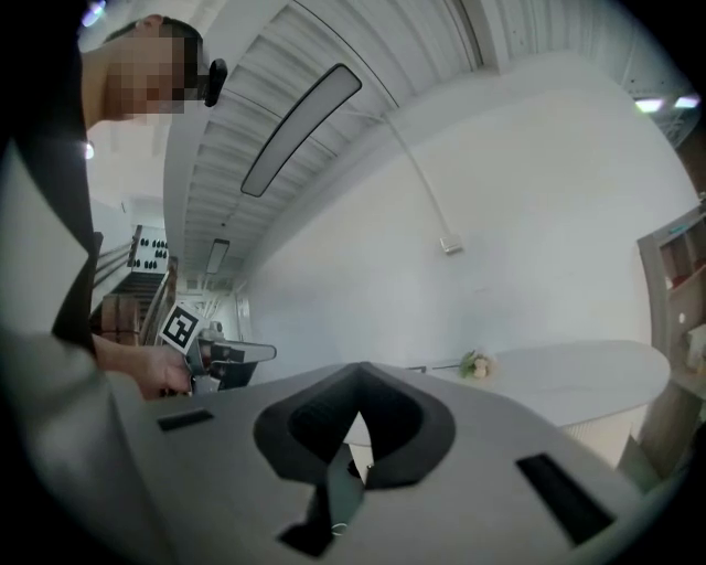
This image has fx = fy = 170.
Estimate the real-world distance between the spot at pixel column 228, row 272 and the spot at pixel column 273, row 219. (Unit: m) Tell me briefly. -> ~1.72 metres
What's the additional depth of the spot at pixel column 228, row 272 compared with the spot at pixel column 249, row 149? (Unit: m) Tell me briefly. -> Just about 1.75 metres.
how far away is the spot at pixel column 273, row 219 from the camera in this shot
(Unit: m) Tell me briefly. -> Looks like 2.12 metres.
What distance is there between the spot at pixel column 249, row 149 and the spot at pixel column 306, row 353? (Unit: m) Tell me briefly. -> That's roughly 1.96 metres.
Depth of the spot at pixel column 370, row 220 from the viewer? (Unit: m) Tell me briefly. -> Roughly 1.12 metres from the viewpoint.
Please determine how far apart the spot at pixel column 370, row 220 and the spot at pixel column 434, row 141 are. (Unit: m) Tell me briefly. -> It comes to 0.69 metres.
